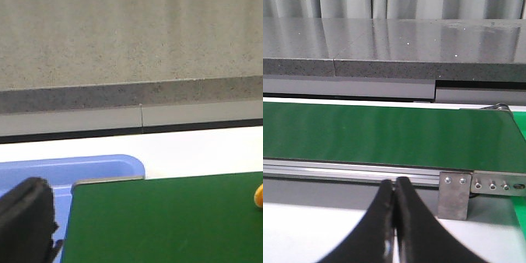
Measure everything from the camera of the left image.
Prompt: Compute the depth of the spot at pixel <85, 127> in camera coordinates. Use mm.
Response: 606

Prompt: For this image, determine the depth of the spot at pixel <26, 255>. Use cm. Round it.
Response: 10

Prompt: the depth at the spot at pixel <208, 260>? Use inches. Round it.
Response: 13

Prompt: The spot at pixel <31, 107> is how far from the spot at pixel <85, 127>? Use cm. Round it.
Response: 8

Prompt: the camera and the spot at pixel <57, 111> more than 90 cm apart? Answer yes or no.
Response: No

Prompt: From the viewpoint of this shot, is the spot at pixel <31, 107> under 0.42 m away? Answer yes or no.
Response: No

